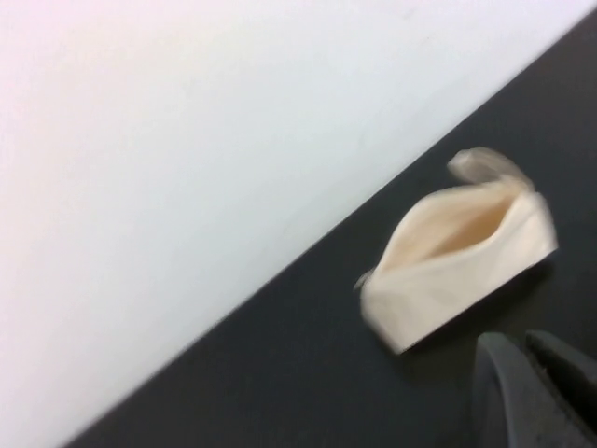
Of the two, the spot at (381, 93) and the spot at (109, 125), which is closest to the camera?
The spot at (109, 125)

Can you tell how far the spot at (484, 427) is from the camera (cm)?
10.3 cm

How far into the scene is the spot at (167, 148), counting from the camera (cm)?
57.1 cm

How far is the spot at (484, 427) to the spot at (92, 359) (cm)?
60.0 cm

The spot at (255, 18) — depth (cm)?
56.3 cm

Find the depth of the spot at (562, 95). Answer in cm.
76.2 cm

